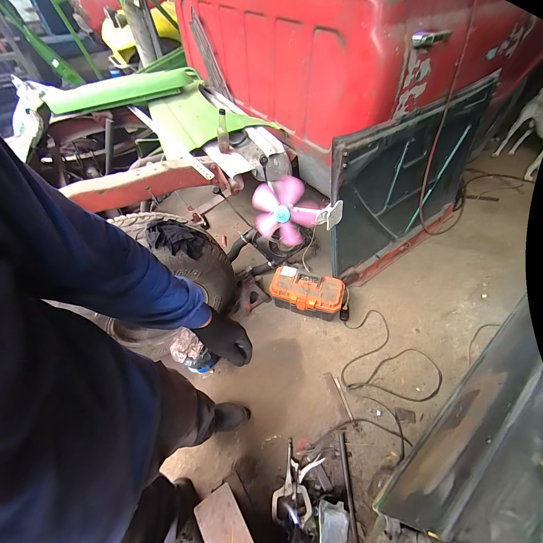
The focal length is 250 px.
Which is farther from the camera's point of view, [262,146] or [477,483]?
[262,146]

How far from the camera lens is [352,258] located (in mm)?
1474

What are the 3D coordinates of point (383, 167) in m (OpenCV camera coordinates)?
(0.562, -0.516, 1.238)

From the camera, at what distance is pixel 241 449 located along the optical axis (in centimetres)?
111.9

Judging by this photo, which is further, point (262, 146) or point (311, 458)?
point (262, 146)

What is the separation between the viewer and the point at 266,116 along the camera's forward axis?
1.571 m

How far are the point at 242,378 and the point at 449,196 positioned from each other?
1.970 meters

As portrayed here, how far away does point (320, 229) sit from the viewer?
1557 millimetres

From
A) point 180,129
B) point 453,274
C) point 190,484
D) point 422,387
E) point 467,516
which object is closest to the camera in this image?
point 467,516

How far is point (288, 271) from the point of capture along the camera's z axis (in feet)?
4.705

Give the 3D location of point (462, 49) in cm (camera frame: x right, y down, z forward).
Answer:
(88.7, -103.0, 115.2)

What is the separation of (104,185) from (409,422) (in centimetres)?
174.7

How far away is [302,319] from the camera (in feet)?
4.810

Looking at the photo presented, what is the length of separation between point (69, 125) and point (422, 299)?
242.1 cm

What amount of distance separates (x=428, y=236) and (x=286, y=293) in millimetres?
1233

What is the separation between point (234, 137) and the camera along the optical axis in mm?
1373

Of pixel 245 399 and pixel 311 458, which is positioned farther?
pixel 245 399

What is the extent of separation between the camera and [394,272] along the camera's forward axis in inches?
65.53

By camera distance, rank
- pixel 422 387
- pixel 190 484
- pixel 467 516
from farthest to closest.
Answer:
pixel 422 387 → pixel 190 484 → pixel 467 516

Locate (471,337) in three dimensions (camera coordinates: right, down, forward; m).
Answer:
(1.113, 0.371, 1.380)

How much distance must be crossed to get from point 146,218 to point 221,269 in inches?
14.21

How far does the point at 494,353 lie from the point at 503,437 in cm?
40.0

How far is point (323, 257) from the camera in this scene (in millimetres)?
1687
